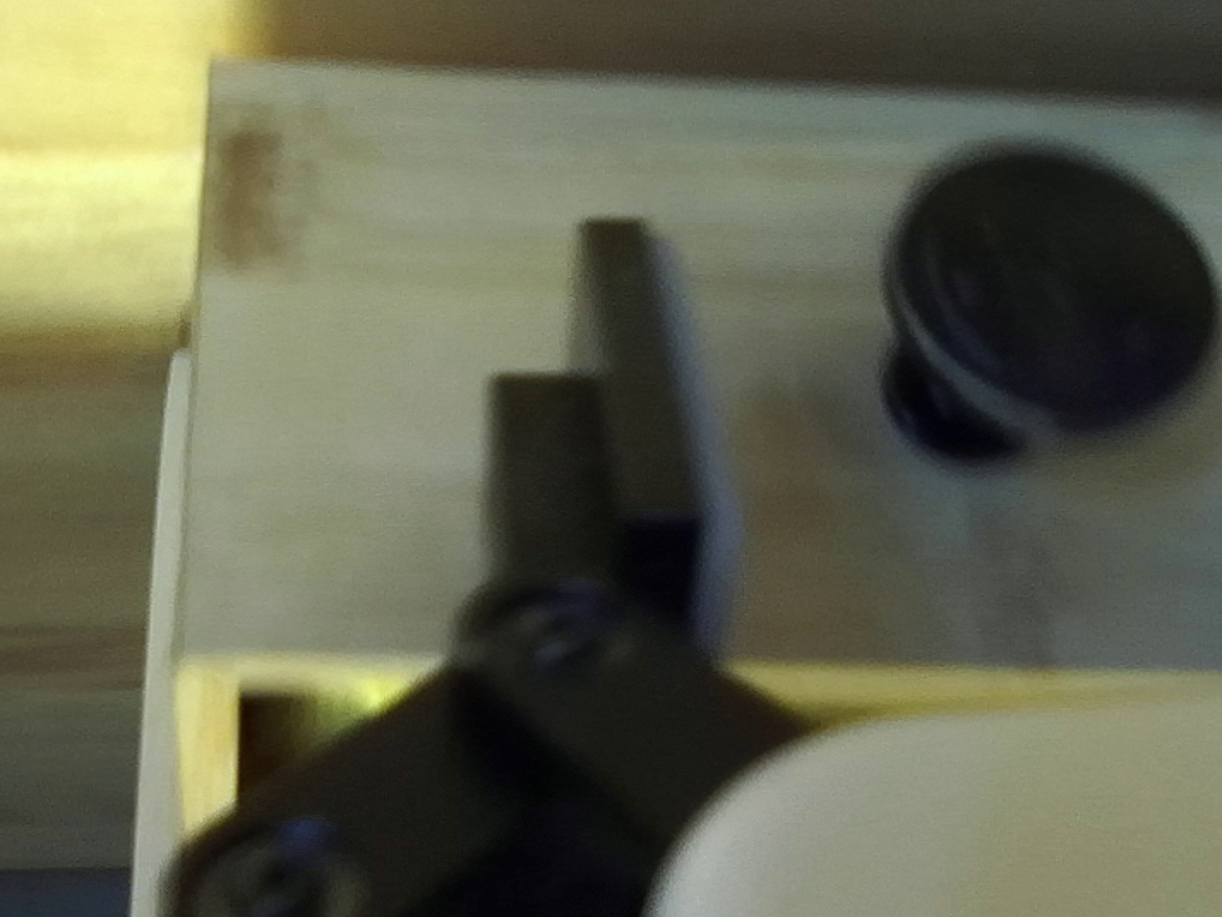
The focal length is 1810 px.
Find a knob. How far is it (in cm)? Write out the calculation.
Pixel: (1048, 305)
Edge pixels: (886, 304), (1221, 304)
Apparent size = 1221 − 886 = 335 px
Physical size ≈ 3.1 cm
Distance from the camera = focal length × physical size / apparent size = 1810 × 3.1 / 335 = 16.7 cm
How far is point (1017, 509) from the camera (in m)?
0.179
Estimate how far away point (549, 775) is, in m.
0.097
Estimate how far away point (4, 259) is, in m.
0.257
